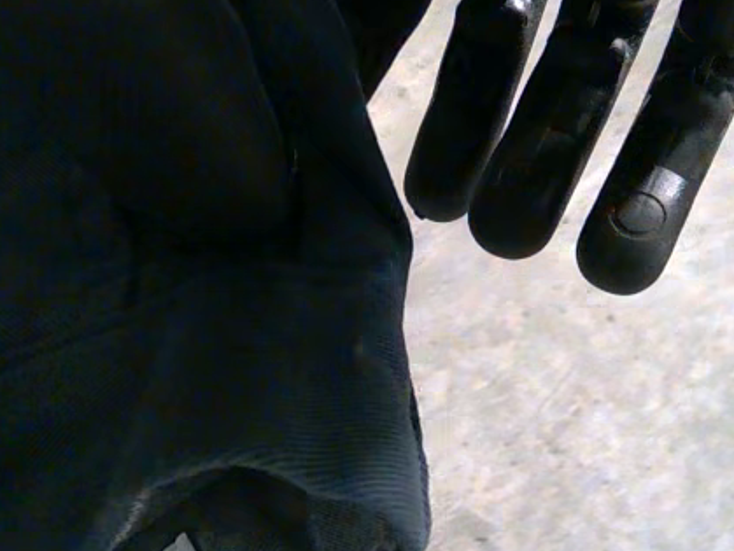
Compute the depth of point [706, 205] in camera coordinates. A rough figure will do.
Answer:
82 cm.
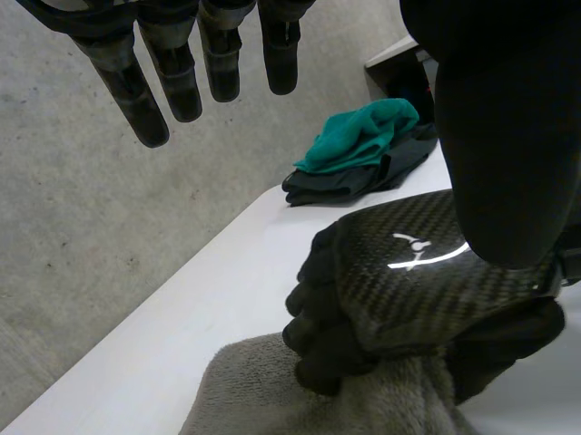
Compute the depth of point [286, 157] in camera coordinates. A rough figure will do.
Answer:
109 cm.
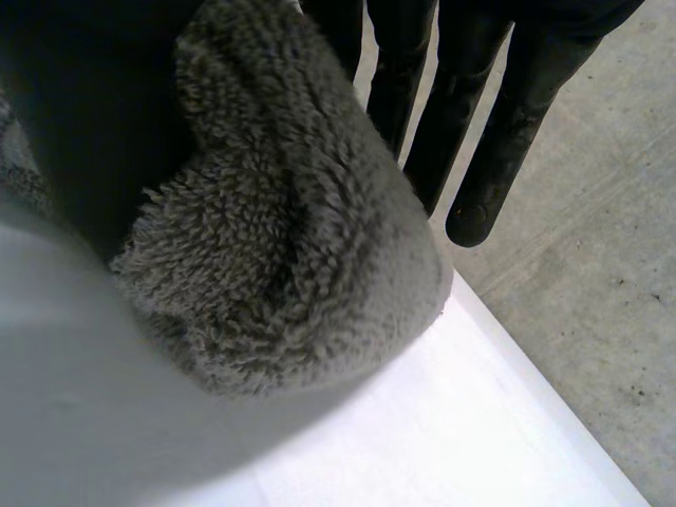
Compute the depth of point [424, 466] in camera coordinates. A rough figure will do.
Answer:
17 cm.
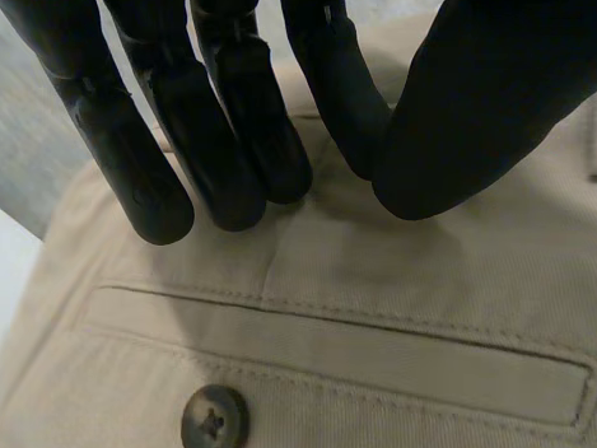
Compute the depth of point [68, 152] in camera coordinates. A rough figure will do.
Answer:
47 cm.
